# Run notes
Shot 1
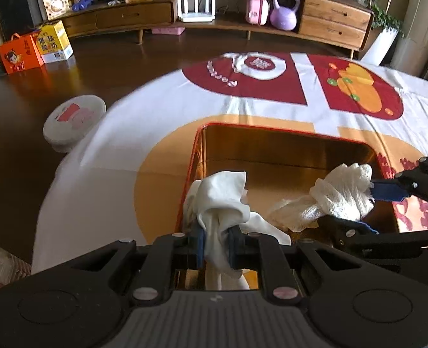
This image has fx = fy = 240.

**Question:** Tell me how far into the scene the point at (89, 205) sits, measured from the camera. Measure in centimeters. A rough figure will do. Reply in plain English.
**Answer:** Looking through the camera, the point at (89, 205) is about 23cm away.

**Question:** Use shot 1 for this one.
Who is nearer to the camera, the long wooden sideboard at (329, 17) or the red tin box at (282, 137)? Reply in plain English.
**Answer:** When the long wooden sideboard at (329, 17) and the red tin box at (282, 137) are compared by distance to the camera, the closer is the red tin box.

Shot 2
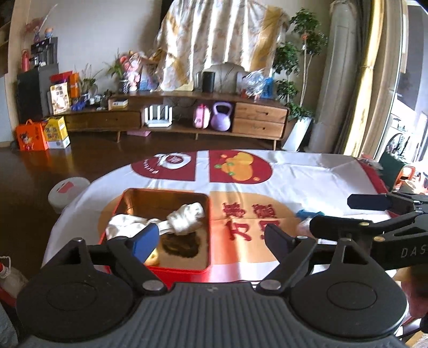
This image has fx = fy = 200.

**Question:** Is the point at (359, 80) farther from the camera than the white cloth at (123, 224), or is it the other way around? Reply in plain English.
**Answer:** Of the point at (359, 80) and the white cloth at (123, 224), the one sitting further away is the point at (359, 80).

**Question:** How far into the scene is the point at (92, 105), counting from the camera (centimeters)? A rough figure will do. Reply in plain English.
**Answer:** As far as I can tell, the point at (92, 105) is 168cm from the camera.

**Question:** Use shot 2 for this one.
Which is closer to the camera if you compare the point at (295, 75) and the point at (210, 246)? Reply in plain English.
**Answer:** Of the two, the point at (295, 75) and the point at (210, 246), the one nearest the camera is the point at (210, 246).

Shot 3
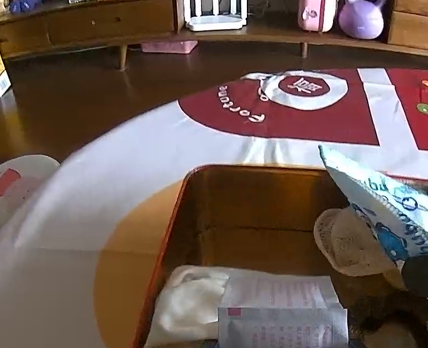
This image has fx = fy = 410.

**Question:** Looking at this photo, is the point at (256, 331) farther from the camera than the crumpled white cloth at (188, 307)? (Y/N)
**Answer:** N.

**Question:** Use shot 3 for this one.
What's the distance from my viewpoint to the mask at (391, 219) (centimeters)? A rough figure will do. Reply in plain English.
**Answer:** The mask at (391, 219) lies at roughly 17cm from the camera.

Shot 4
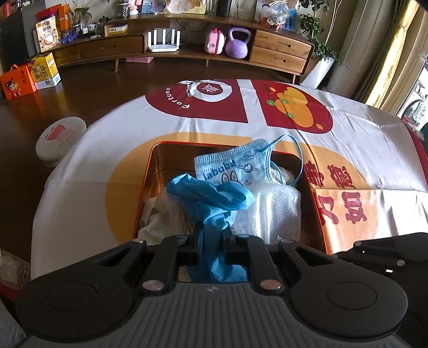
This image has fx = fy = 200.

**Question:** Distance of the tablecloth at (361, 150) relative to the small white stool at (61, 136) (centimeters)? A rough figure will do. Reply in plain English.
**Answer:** The distance from the small white stool at (61, 136) to the tablecloth at (361, 150) is 106cm.

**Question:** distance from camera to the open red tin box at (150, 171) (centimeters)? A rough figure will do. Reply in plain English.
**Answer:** The distance between the lens and the open red tin box at (150, 171) is 21cm.

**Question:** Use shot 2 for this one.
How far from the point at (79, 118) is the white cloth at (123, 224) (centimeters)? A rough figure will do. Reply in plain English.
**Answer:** The distance of the white cloth at (123, 224) from the point at (79, 118) is about 186cm.

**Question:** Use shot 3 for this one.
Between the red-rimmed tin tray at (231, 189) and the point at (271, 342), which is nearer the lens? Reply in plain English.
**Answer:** Looking at the point at (271, 342) and the red-rimmed tin tray at (231, 189), the camera sits closer to the point at (271, 342).

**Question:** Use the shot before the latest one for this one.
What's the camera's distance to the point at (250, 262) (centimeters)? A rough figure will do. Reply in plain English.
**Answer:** The z-distance from the camera to the point at (250, 262) is 26cm.

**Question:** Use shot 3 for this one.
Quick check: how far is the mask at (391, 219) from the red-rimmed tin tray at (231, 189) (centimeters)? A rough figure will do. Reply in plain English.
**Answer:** The mask at (391, 219) and the red-rimmed tin tray at (231, 189) are 11cm apart.

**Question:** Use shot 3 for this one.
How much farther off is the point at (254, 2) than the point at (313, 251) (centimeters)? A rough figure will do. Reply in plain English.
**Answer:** The additional distance from the camera to the point at (254, 2), beyond the point at (313, 251), is 150cm.

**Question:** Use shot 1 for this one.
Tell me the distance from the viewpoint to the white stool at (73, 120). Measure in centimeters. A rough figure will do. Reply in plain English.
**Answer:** The white stool at (73, 120) has a depth from the camera of 76cm.

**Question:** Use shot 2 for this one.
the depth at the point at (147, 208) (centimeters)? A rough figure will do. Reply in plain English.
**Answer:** The distance between the lens and the point at (147, 208) is 43cm.

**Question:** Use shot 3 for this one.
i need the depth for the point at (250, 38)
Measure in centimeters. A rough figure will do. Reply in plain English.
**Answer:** Along the camera's viewing axis, the point at (250, 38) is 164cm out.

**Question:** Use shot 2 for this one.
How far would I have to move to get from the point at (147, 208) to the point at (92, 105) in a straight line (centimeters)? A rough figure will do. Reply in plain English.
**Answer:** The straight-line distance between the point at (147, 208) and the point at (92, 105) is 184cm.

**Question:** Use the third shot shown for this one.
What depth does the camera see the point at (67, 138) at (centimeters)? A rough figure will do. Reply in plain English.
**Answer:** From the lens, the point at (67, 138) is about 139cm away.

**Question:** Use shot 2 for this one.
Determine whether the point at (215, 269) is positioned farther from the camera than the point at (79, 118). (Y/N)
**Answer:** N.

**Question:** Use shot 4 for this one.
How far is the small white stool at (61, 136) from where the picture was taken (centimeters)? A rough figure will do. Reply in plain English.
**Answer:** From where the picture was taken, the small white stool at (61, 136) is about 68cm away.

